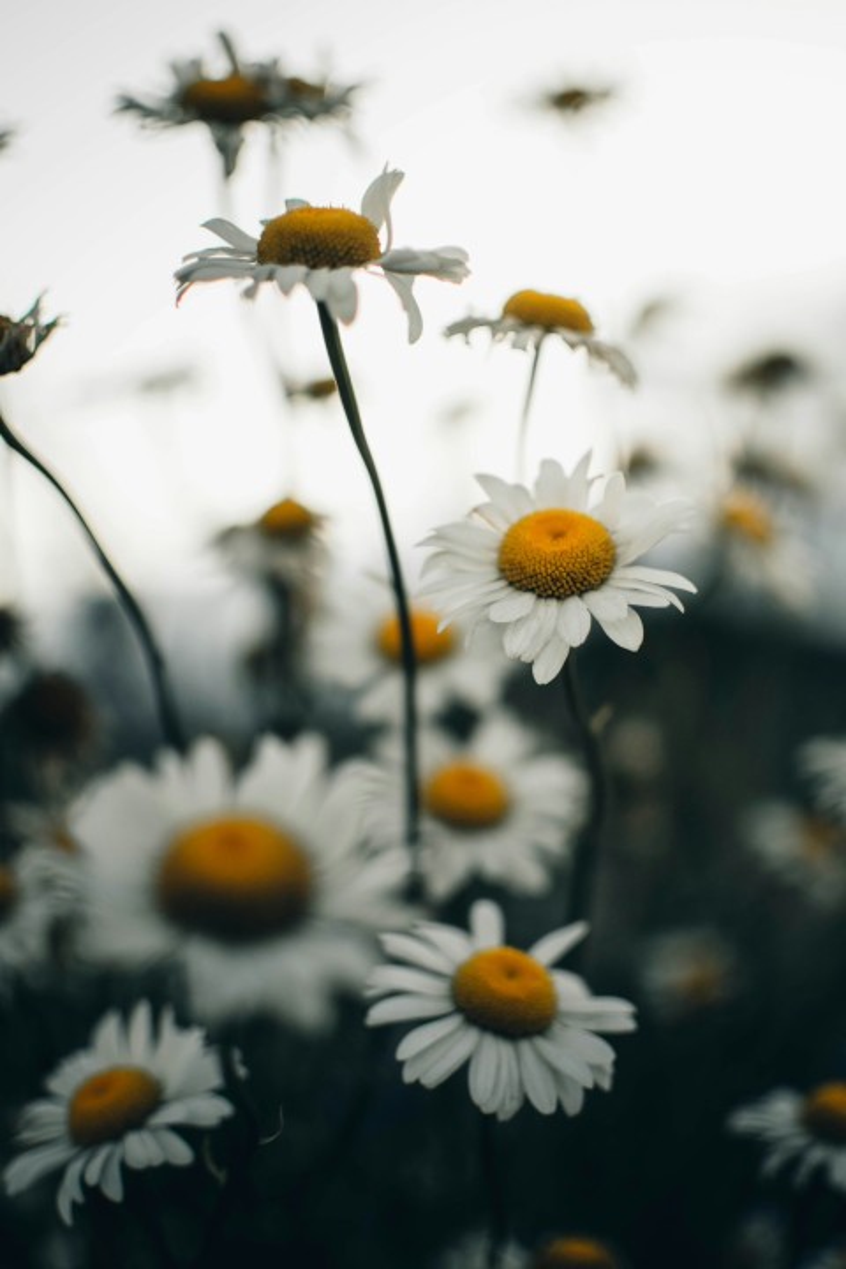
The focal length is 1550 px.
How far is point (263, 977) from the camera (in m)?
0.166
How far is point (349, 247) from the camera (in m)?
0.161
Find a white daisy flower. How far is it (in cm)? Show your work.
Position in the image: (240, 876)
Edges: (74, 820), (402, 922)
Size in pixels = sqrt((402 - 74)^2 + (922 - 820)^2) = 343 px
Physical size: about 3.9 cm
Distance from the camera = focal length * physical size / size in pixels = 1550 * 3.9 / 343 = 17.6 cm
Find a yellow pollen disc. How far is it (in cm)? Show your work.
Position in the image: (235, 880)
Edges: (159, 876), (311, 883)
Size in pixels = sqrt((311 - 159)^2 + (883 - 876)^2) = 152 px
Physical size: about 1.7 cm
Distance from the camera = focal length * physical size / size in pixels = 1550 * 1.7 / 152 = 17.3 cm
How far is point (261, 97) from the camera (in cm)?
20.0
